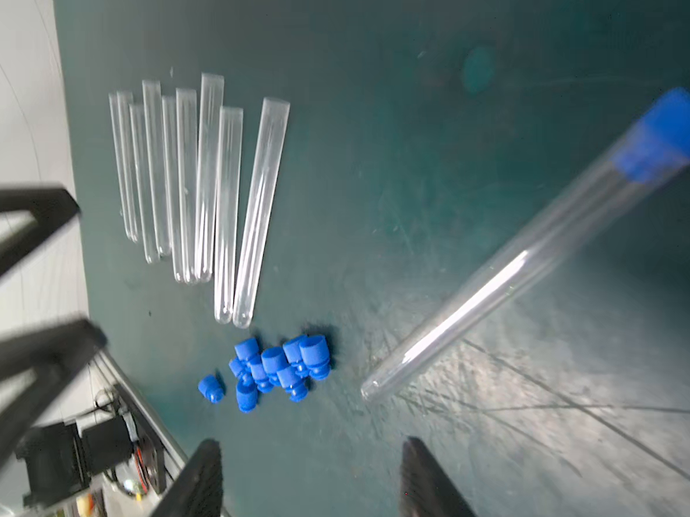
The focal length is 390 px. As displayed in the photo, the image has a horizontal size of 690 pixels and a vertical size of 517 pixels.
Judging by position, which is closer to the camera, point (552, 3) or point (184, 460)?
point (552, 3)

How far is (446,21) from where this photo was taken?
0.512ft

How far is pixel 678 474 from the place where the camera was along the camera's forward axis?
130mm

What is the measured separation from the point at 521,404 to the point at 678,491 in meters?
0.045

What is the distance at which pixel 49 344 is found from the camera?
0.109m

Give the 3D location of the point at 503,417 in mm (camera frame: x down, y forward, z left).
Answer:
(58, 165, -61)

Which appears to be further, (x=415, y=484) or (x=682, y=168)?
(x=682, y=168)

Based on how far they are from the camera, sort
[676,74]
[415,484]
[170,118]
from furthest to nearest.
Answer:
[170,118], [676,74], [415,484]

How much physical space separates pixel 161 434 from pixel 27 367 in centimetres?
41.5

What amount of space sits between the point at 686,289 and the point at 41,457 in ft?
2.020

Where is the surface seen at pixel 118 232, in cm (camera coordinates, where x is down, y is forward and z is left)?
(-3.3, 50.1, 30.9)

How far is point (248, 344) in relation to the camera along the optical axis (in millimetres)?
276

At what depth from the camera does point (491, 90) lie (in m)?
0.149

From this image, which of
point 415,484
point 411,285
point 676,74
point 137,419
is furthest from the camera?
point 137,419

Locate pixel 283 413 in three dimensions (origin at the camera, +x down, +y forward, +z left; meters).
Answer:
(0.100, 0.274, 0.044)

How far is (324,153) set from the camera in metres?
0.212

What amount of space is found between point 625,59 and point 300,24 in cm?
15.4

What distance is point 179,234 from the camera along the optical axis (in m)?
0.355

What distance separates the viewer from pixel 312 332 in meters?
0.239

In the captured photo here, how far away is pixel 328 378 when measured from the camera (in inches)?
9.28

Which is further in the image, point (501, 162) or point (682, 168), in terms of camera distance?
point (501, 162)

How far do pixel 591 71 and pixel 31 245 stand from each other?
7.85 inches

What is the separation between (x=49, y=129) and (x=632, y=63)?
81.2cm
